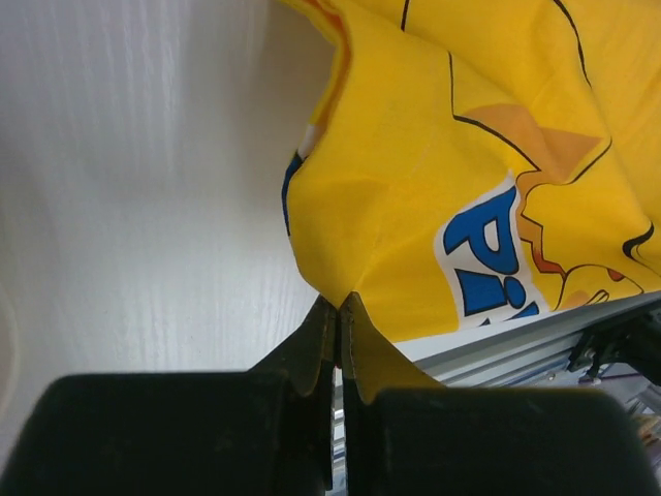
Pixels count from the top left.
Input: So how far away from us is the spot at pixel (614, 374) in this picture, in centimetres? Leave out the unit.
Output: 53.6
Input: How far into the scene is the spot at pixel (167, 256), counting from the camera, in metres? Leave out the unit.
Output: 0.168
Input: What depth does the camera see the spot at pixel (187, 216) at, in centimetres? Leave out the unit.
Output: 16.2
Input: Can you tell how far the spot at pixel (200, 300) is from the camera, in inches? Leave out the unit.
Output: 7.4
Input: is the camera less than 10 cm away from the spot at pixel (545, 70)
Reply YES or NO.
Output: NO
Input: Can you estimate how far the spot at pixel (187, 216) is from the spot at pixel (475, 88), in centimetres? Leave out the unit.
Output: 13.6
